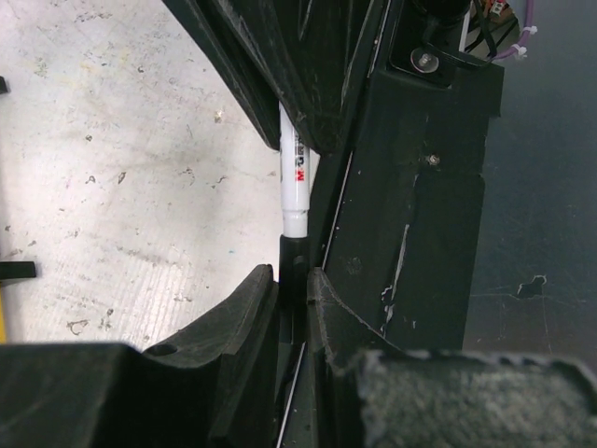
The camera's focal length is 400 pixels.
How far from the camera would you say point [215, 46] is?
About 4.8 inches
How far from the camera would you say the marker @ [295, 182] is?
About 5.4 inches
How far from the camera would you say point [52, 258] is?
About 12.3 inches
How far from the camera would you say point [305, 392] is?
About 12.5 inches
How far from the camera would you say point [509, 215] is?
About 15.2 inches
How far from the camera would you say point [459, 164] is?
About 15.3 inches
